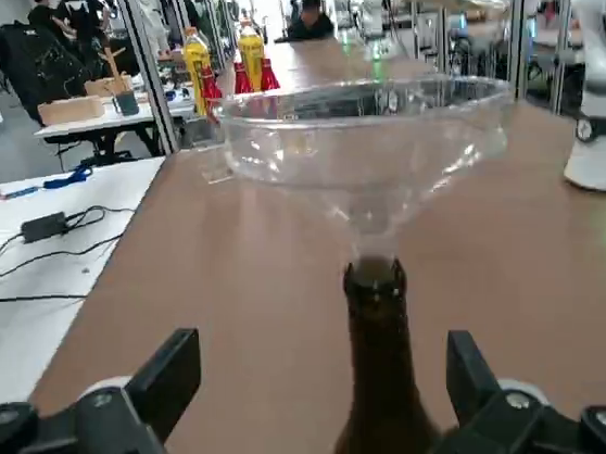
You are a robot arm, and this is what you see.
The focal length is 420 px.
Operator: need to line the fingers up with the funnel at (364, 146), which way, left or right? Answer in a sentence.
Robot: The answer is right.
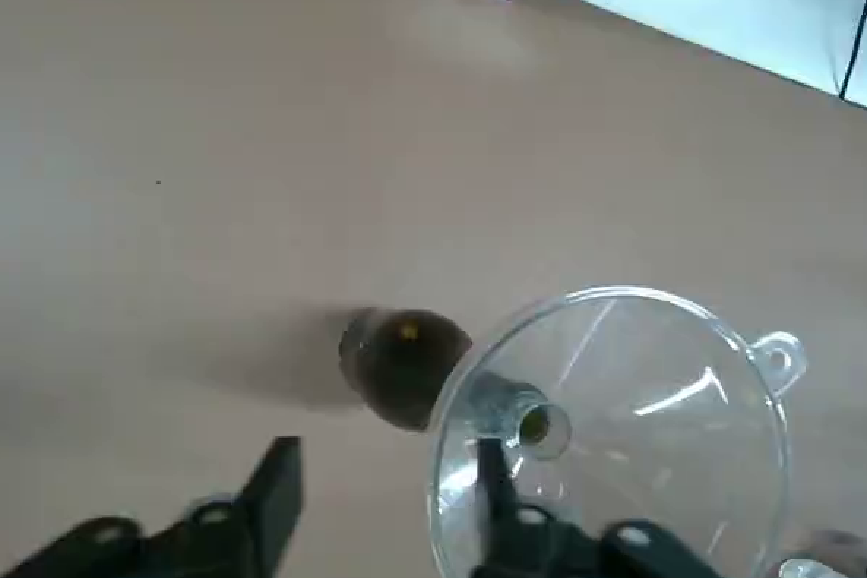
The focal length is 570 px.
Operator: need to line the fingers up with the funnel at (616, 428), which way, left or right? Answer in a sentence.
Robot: The answer is right.
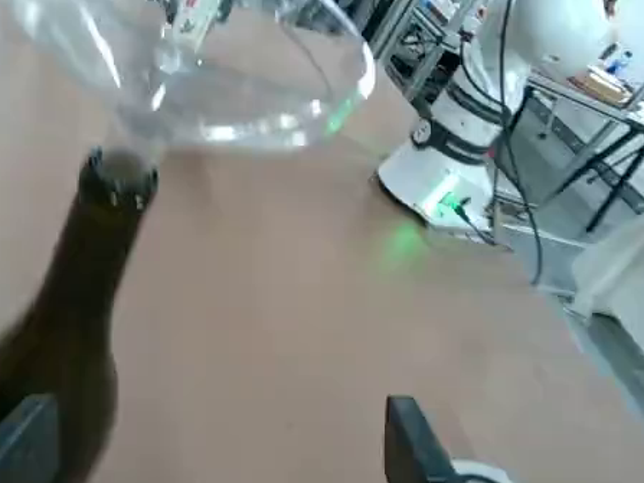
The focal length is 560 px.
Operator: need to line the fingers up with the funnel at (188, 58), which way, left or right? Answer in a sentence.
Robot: The answer is left.
